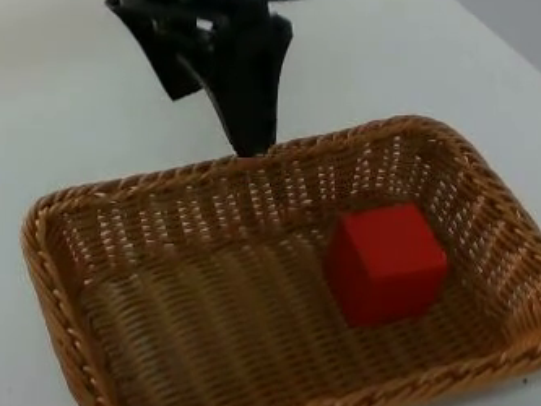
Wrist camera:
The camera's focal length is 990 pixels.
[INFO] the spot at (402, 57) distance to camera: 819 millimetres
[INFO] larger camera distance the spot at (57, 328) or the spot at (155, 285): the spot at (155, 285)
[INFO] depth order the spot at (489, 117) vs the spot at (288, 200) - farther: the spot at (489, 117)
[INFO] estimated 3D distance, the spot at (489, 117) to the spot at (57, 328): 411 millimetres
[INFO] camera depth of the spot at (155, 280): 607 millimetres
